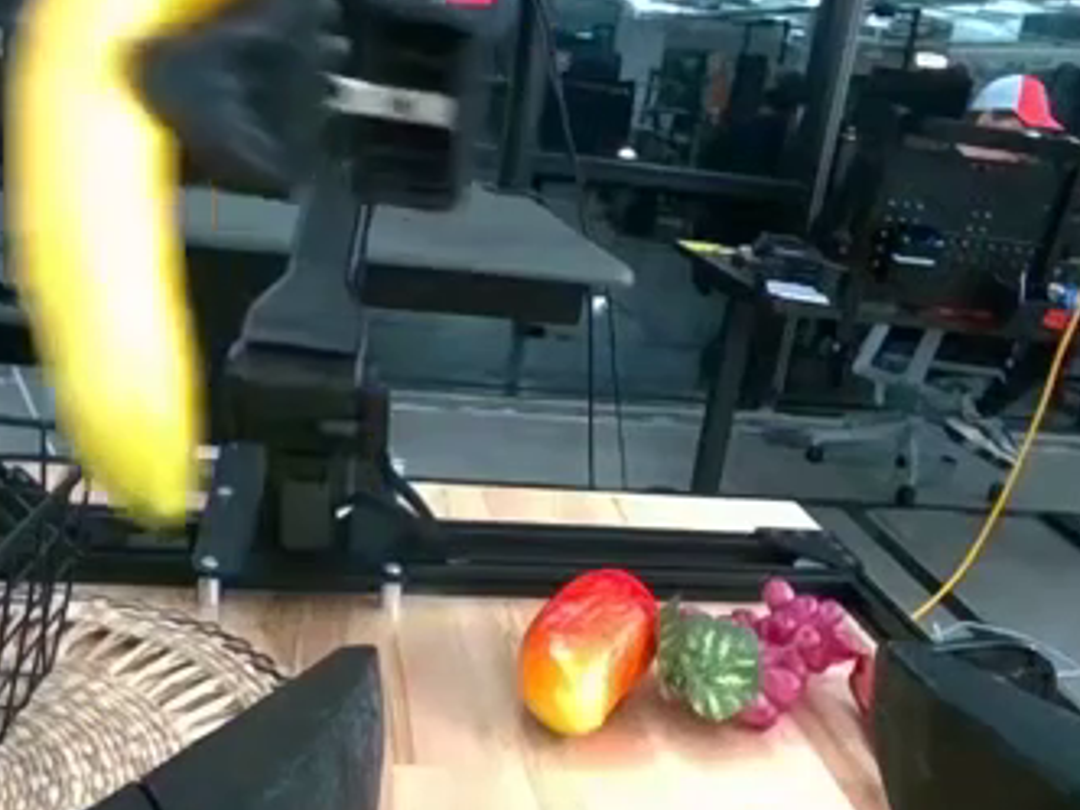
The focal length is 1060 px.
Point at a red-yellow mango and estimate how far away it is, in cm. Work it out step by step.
Pixel: (590, 648)
Opposite edges: (535, 615), (635, 682)
Span in pixels = √((635 - 535)² + (682 - 615)²) = 120 px
Actual span ≈ 6.2 cm
Distance = focal length × actual span / span in pixels = 1060 × 6.2 / 120 = 54.8 cm
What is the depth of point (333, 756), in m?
0.085
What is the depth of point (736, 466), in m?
3.518
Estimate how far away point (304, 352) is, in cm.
59.3
